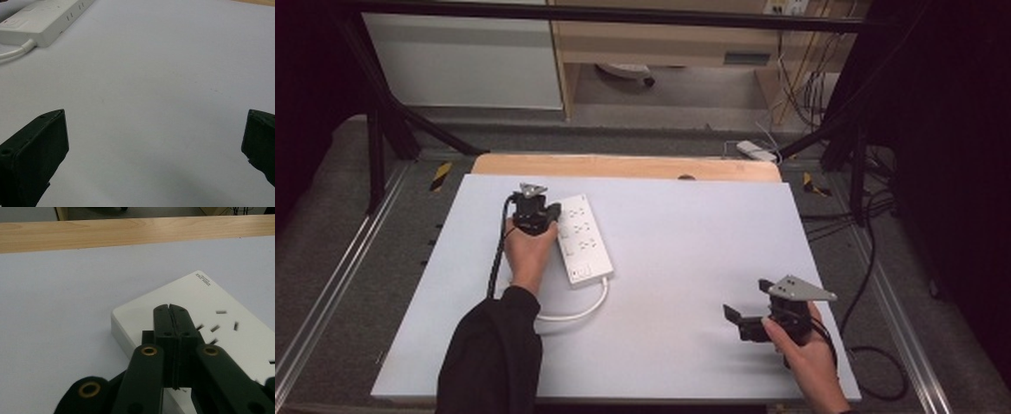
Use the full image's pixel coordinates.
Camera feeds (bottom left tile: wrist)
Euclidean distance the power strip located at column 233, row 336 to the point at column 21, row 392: 14 centimeters
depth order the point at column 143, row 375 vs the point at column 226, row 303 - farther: The point at column 226, row 303
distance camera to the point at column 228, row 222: 31 centimeters
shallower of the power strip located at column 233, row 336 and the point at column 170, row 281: The power strip located at column 233, row 336
